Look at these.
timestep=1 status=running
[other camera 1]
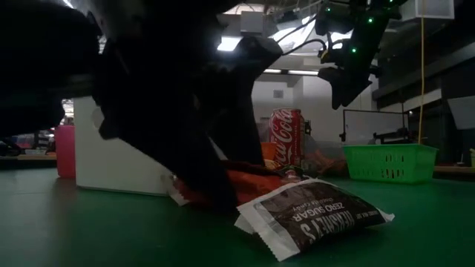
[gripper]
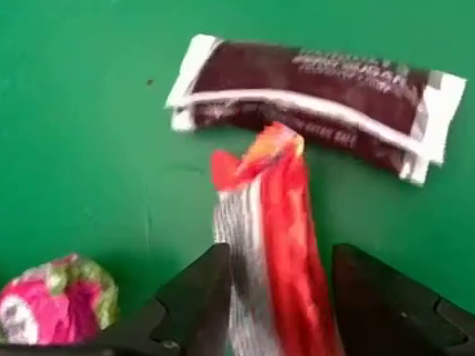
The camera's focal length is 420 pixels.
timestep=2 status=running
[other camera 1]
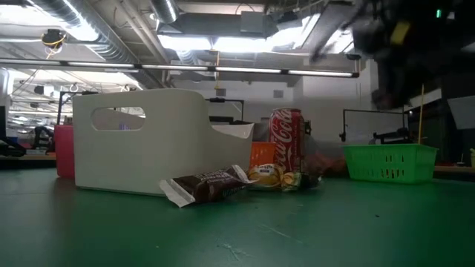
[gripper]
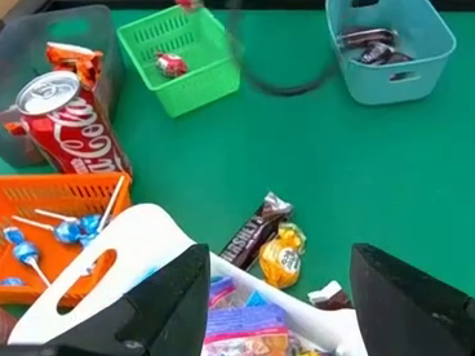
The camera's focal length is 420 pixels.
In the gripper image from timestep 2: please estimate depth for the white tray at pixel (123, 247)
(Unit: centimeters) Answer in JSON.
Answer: {"answer_cm": 30.7}
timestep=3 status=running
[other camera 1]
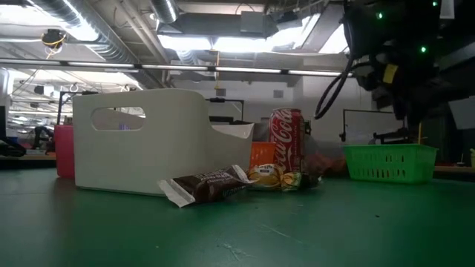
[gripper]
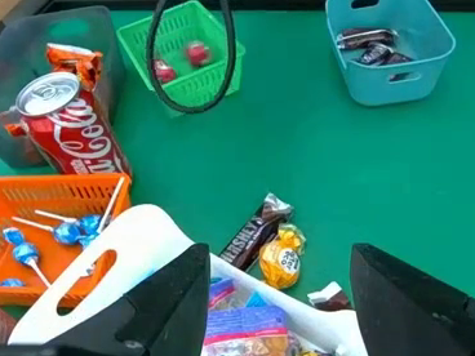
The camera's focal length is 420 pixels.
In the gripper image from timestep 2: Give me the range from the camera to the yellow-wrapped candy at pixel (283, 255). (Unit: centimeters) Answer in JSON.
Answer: {"answer_cm": 31.1}
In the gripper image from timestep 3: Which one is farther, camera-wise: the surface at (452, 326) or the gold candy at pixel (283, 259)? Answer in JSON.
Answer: {"answer": "gold candy at pixel (283, 259)"}
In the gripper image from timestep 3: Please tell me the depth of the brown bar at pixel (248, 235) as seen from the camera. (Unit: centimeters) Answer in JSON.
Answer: {"answer_cm": 35.1}
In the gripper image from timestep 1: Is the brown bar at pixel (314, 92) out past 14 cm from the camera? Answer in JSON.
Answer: {"answer": false}
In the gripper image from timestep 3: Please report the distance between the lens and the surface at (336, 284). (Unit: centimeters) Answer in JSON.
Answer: {"answer_cm": 31.6}
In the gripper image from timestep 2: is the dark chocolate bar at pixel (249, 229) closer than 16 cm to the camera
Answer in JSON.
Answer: {"answer": false}
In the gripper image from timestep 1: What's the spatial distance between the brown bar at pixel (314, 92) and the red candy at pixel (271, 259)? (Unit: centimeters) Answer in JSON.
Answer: {"answer_cm": 4.3}
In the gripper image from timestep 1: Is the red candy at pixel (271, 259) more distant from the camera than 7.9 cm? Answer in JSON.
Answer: {"answer": true}
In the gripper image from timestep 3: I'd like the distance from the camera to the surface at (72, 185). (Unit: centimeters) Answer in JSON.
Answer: {"answer_cm": 37.1}
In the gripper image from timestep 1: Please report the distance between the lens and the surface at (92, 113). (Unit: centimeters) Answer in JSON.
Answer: {"answer_cm": 15.2}
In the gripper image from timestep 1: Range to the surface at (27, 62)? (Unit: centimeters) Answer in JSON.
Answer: {"answer_cm": 16.7}
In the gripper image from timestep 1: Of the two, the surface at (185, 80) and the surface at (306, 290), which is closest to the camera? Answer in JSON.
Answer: {"answer": "surface at (306, 290)"}
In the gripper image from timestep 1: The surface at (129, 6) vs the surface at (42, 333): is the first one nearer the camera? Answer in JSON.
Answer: {"answer": false}
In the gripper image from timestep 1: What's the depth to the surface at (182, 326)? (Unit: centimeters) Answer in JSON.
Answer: {"answer_cm": 6.3}
